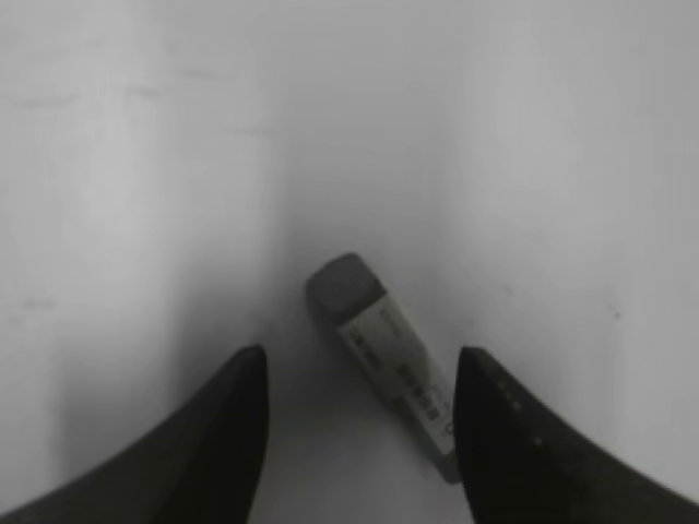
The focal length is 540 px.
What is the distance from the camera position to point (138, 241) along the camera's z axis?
5.05 inches

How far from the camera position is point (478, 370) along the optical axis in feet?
0.34

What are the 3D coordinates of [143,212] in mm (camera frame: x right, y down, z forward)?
(-49, -7, 128)

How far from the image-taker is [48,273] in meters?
0.12

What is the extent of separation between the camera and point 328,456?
14.5cm

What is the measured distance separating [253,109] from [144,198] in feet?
0.11

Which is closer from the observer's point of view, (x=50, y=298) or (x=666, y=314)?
(x=50, y=298)

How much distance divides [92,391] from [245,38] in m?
0.09

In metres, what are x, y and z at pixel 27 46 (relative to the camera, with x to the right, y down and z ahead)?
(-0.070, -0.043, 0.118)

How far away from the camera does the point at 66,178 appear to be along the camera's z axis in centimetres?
12.3

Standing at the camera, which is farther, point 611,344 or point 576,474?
point 611,344

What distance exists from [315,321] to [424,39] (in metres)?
0.08

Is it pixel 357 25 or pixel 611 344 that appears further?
pixel 611 344

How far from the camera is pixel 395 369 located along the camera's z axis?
13.2cm

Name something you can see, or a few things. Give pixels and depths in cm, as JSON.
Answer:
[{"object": "desk", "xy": [524, 165], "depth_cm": 14.9}, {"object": "eraser", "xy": [384, 361], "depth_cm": 13.2}]

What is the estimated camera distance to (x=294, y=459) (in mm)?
143

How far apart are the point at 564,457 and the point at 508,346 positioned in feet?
0.26

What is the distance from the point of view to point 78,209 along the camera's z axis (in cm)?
12.4
